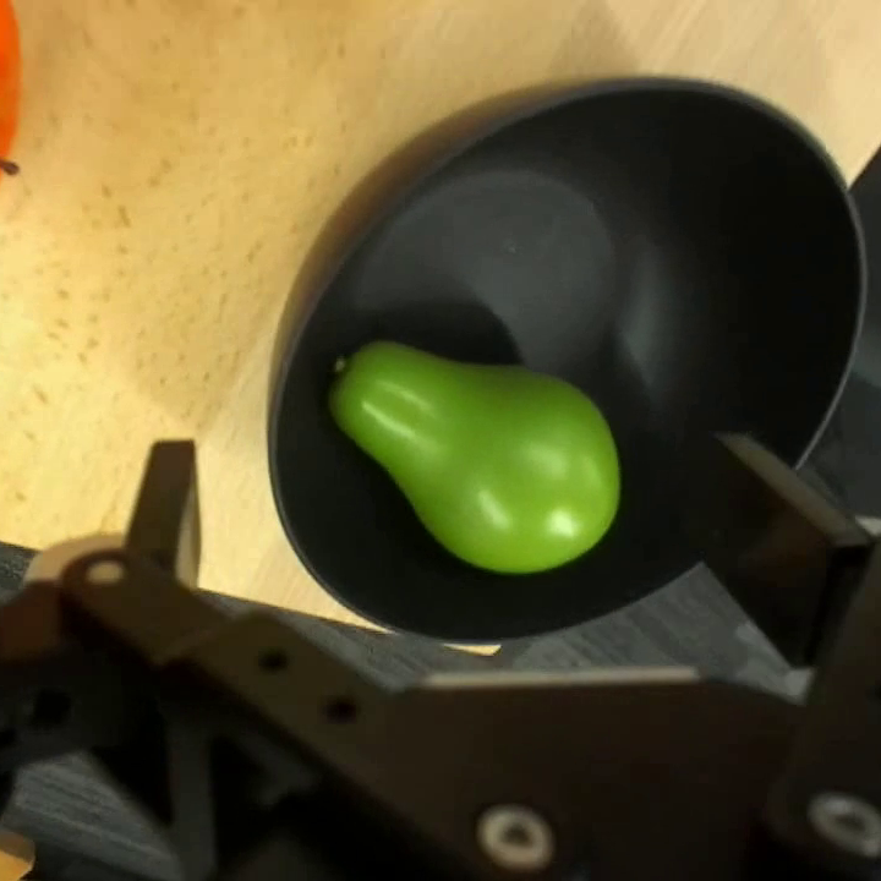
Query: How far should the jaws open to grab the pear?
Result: 83 millimetres
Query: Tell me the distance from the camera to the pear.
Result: 261 millimetres
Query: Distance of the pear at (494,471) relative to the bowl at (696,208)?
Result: 100 millimetres
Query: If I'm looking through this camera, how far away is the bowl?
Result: 268 millimetres
